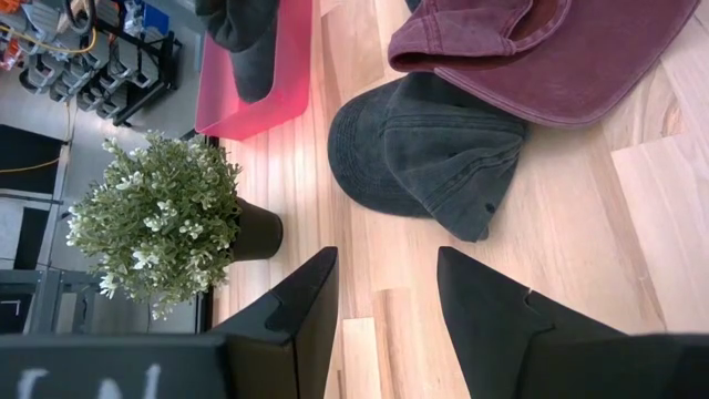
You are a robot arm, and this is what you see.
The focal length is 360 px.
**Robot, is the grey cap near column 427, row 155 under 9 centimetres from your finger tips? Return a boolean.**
False

